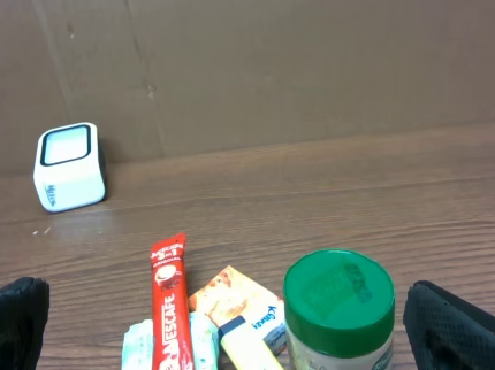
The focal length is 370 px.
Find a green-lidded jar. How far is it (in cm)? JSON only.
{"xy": [337, 285], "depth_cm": 22.0}
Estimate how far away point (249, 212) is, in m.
0.46
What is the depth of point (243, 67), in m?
0.57
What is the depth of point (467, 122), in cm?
58.5
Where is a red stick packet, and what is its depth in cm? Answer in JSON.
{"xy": [170, 316], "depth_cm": 27.0}
